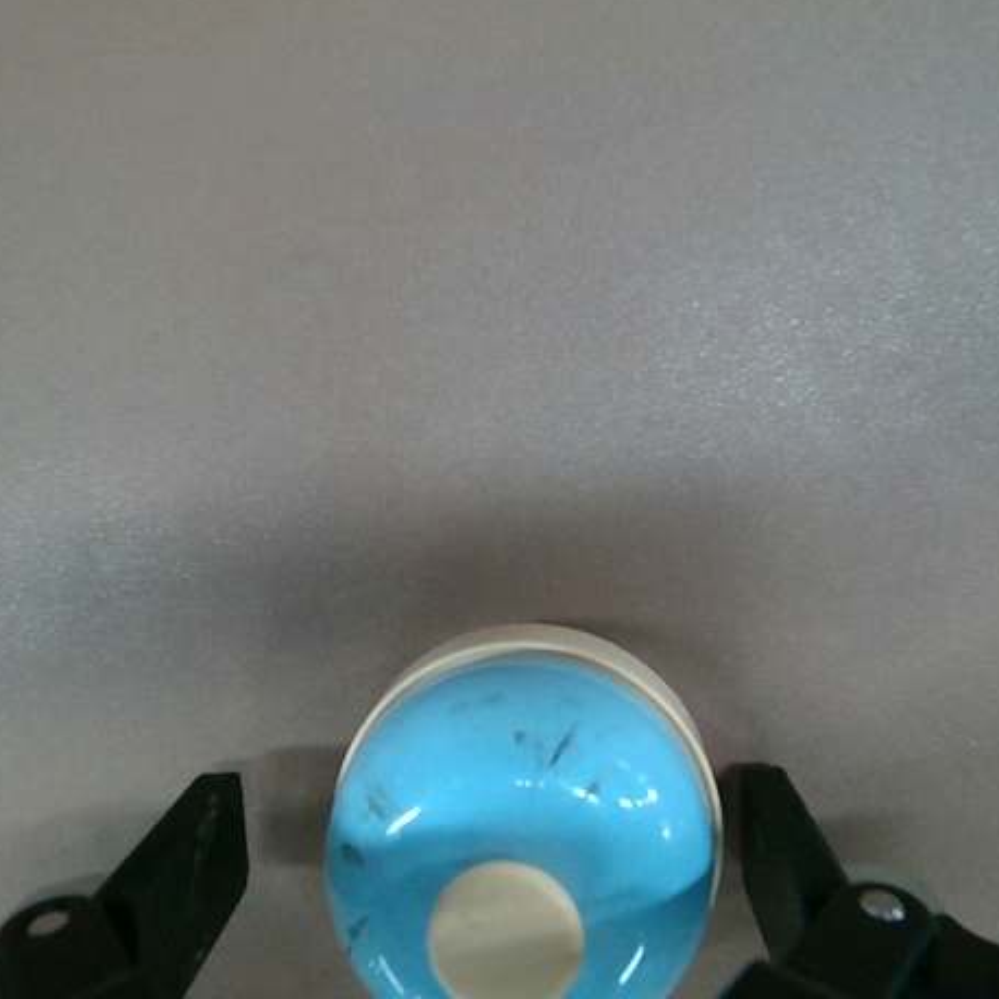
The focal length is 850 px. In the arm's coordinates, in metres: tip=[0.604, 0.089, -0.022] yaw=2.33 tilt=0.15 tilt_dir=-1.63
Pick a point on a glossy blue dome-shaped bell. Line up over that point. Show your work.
Glossy blue dome-shaped bell: pixel (524, 823)
Where the gripper would land: (492, 786)
Gap right in the image: about 0.013 m
Gap up in the image: about 0.015 m, ignoring height (the point only appears below the landing spot because of the viewpoint)
Image right, in the arm's axes = (cos(yaw), sin(yaw)) = (cos(2.33), sin(2.33)) = (-0.688, 0.725)
Image up, in the arm's axes = (-sin(yaw), cos(yaw)) = (-0.725, -0.688)
Move = gap right * image right + gap up * image up = 0.013 * (-0.688, 0.725) + 0.015 * (-0.725, -0.688) = (-0.020, -0.001) m
Target = tip + move = (0.604, 0.089) + (-0.020, -0.001) = (0.584, 0.088) m
Length of the move = sqrt((-0.020)^2 + (-0.001)^2) = 0.02002 m
Lined up already (within 0.02 m)? 0.02002 >= 0.02, so no
